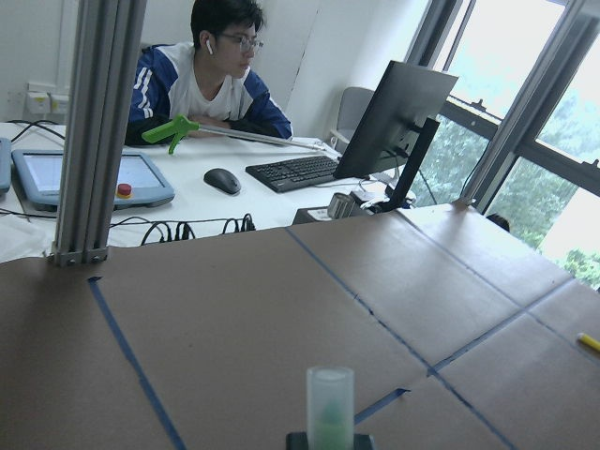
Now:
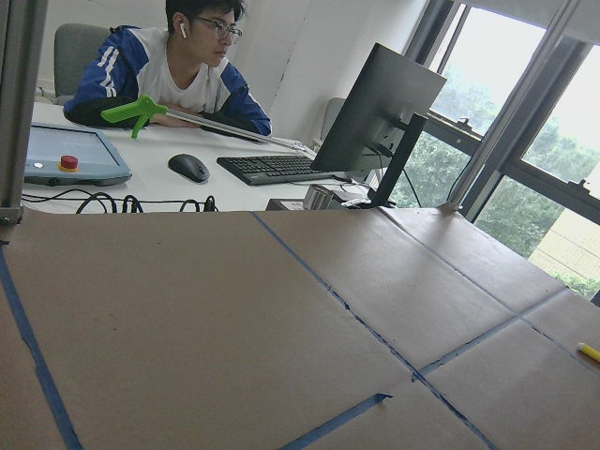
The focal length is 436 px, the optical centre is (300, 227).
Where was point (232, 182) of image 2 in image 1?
[262, 191]
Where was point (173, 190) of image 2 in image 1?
[212, 206]
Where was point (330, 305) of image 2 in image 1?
[356, 312]
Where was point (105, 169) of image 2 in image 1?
[154, 192]
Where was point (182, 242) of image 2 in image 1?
[230, 263]
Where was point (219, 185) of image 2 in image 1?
[250, 195]
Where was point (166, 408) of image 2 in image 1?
[237, 408]
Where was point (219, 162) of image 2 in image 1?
[248, 171]
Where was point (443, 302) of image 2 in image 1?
[455, 301]
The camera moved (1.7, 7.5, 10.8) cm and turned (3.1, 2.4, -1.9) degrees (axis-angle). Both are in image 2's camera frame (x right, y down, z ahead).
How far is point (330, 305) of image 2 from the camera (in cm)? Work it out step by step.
Match in image 1: (356, 312)
Lens distortion: small
Without the rotation = (356, 312) rotated by (-3.1, -2.4, 1.9) degrees = (335, 338)
Disparity in y = 338 - 305 = 33 px
Pixels from centre = 338 - 227 = 111 px
Depth = (focal length · move down - pixels from centre · move ahead) / disparity = (436 · 7.5 - 111 · 10.8) / 33 = (3270 - 1198.8) / 33 = 2071.2 / 33 = 62.8 cm
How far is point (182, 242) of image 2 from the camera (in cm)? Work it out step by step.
Match in image 1: (230, 263)
Lens distortion: small
Without the rotation = (230, 263) rotated by (-3.1, -2.4, 1.9) degrees = (209, 285)
Disparity in y = 285 - 242 = 43 px
Pixels from centre = 285 - 227 = 58 px
Depth = (focal length · move down - pixels from centre · move ahead) / disparity = (436 · 7.5 - 58 · 10.8) / 43 = (3270 - 626.4) / 43 = 2643.6 / 43 = 61.5 cm
